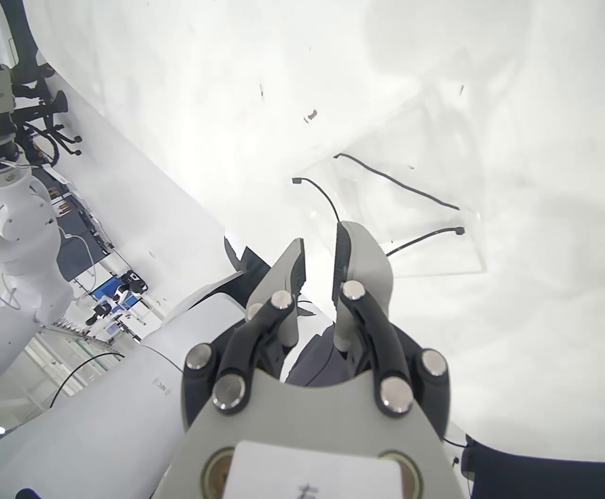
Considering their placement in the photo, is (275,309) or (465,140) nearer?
(275,309)

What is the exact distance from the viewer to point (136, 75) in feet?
0.72

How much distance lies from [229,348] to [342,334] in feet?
0.14

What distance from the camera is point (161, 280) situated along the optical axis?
12.065 feet

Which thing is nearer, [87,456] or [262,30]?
[262,30]

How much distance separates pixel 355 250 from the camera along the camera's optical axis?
0.339ft

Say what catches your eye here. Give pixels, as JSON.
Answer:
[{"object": "clear sheet", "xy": [436, 265]}]

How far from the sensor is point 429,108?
0.12 meters

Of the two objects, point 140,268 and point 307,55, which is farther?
point 140,268

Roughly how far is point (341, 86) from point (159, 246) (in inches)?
133.92

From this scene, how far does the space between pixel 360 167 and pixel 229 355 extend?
0.459ft

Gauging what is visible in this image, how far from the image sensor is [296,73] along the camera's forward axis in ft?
0.47

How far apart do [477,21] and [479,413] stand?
0.39m

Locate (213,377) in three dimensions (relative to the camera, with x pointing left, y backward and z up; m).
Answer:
(0.027, -0.066, -0.043)

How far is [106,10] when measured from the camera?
18.6 centimetres

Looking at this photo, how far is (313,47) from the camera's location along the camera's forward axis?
0.13m

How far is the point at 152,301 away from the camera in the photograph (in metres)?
4.48

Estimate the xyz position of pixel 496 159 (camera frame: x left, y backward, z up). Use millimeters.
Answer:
(-103, -116, 41)
